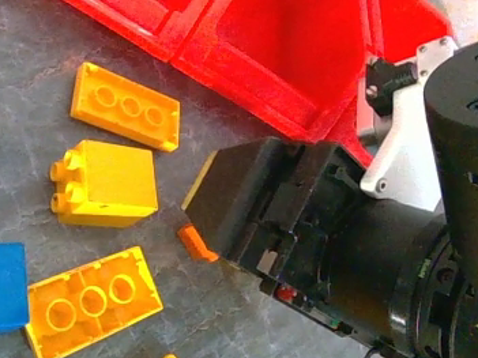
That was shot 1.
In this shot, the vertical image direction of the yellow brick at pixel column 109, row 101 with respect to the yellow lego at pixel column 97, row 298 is up.
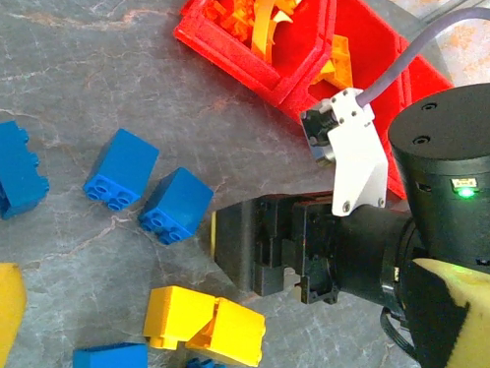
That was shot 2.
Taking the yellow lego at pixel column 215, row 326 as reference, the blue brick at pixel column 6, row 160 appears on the left side in the photo.
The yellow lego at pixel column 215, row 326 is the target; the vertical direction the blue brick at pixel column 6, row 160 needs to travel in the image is down.
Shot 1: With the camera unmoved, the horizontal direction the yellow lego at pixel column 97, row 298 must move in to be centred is right.
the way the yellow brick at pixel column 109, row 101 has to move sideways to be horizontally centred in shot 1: right.
